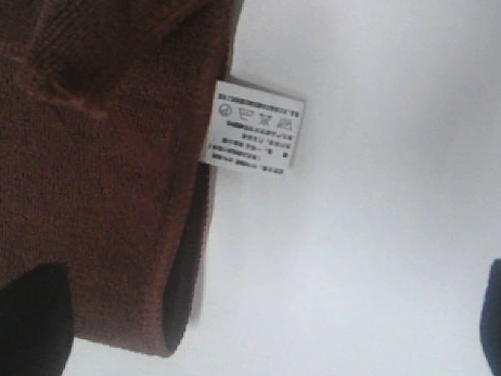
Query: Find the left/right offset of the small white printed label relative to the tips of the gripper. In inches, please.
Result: 0.2in to the left
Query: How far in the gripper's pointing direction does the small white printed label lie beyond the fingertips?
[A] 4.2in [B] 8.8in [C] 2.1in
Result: [C] 2.1in
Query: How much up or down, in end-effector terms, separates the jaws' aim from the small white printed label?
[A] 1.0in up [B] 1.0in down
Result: [A] 1.0in up
